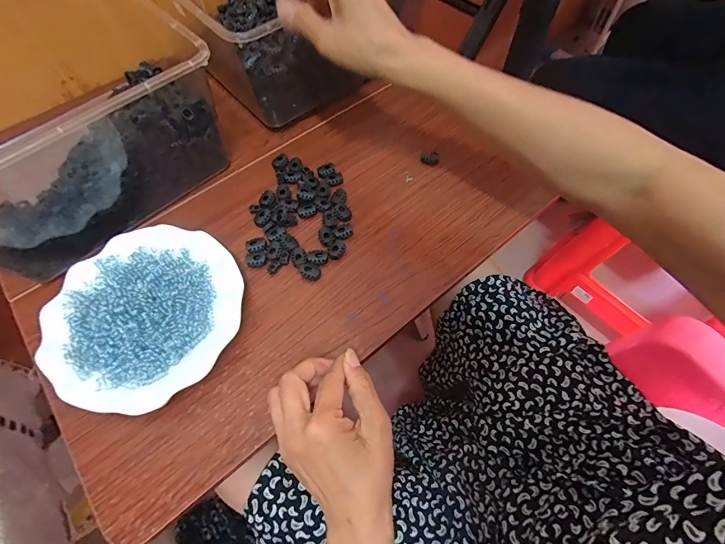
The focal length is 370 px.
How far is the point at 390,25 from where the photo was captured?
0.31 m

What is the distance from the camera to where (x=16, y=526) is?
33.8 cm

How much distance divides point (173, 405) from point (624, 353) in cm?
49.9

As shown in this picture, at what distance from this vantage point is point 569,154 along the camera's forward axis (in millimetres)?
301

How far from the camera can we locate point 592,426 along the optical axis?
0.42 metres

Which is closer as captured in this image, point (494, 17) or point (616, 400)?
point (616, 400)

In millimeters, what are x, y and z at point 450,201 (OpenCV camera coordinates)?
(104, -84, 437)

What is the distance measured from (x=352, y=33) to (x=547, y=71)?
456 mm

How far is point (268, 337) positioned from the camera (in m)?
0.37

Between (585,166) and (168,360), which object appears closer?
(585,166)

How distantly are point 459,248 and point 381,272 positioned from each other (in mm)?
93

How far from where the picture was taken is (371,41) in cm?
30.4

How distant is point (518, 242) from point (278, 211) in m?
0.86

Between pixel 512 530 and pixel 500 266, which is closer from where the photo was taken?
pixel 512 530

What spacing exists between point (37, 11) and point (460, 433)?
763 mm

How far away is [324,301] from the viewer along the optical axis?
15.19 inches

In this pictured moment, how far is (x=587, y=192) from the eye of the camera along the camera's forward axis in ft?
1.02

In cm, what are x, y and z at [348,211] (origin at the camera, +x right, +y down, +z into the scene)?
(-1.6, -7.0, 42.8)

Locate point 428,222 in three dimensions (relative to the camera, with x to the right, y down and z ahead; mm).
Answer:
(76, -57, 422)

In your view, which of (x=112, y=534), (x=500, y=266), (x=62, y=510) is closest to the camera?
(x=112, y=534)

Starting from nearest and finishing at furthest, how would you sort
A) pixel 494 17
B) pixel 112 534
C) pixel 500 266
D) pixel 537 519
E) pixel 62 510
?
pixel 112 534 < pixel 537 519 < pixel 62 510 < pixel 494 17 < pixel 500 266

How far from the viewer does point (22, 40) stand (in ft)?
1.57

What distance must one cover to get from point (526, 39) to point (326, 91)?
271mm
